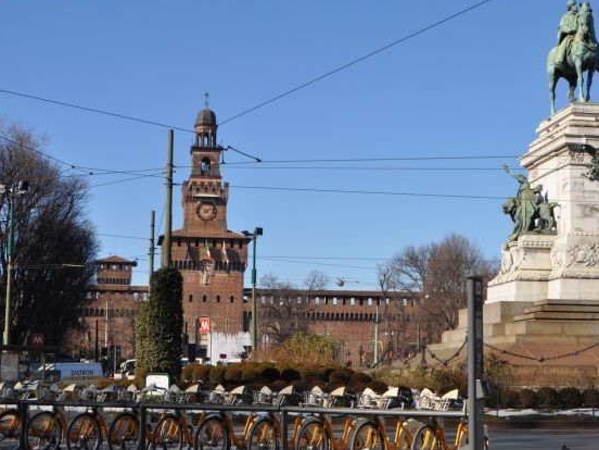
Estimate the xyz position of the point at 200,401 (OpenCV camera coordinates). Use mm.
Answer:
(-1741, 3094, 19181)

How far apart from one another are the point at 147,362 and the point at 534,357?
1180cm

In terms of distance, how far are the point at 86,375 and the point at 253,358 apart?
1279 cm

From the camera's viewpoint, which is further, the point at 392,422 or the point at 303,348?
the point at 303,348

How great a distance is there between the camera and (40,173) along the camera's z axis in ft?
180

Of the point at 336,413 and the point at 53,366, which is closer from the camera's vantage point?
the point at 336,413

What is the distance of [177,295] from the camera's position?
29.6m

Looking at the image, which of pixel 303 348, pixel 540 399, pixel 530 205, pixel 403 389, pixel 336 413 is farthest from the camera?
pixel 303 348

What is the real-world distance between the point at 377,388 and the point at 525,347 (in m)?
9.32

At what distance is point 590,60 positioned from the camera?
3903cm

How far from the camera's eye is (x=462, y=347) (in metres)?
36.1

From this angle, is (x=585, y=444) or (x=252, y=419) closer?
(x=252, y=419)

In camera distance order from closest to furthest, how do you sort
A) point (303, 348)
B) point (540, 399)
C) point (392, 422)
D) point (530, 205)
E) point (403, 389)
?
point (403, 389) → point (392, 422) → point (540, 399) → point (530, 205) → point (303, 348)

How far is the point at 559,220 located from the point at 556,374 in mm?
8148

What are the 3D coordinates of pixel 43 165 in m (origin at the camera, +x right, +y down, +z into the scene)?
(-12.96, -3.00, 55.54)

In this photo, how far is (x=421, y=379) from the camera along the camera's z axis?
3005 cm

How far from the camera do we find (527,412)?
26157 mm

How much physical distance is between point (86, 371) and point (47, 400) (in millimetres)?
23655

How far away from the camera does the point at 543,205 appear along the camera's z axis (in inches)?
1510

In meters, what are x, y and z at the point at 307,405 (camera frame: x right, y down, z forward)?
(0.12, 2.56, 15.46)

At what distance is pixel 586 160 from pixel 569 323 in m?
6.03

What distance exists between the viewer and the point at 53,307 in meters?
66.3

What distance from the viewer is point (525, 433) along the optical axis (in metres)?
23.2
